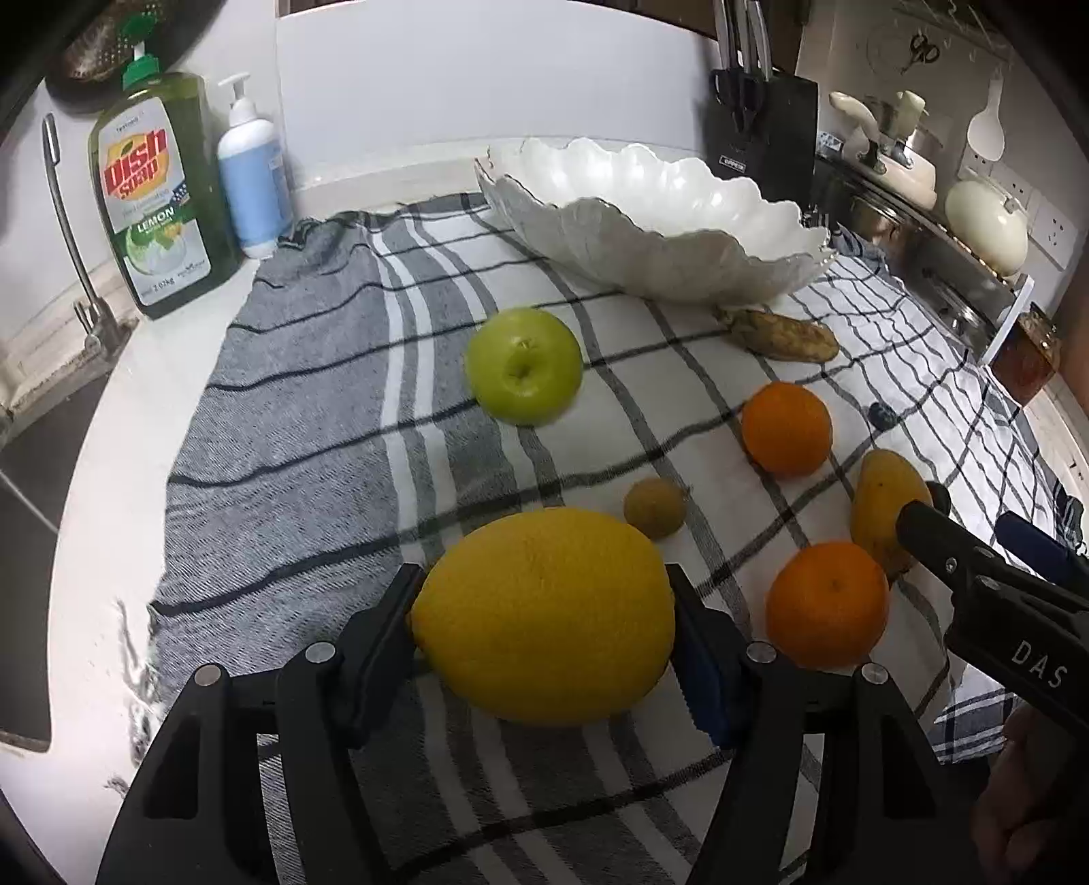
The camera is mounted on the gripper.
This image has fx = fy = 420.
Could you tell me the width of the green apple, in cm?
about 4.8 cm
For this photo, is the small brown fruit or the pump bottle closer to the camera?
the small brown fruit
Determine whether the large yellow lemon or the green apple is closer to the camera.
the large yellow lemon
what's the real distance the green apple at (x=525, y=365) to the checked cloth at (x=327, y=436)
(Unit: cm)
about 9.5 cm
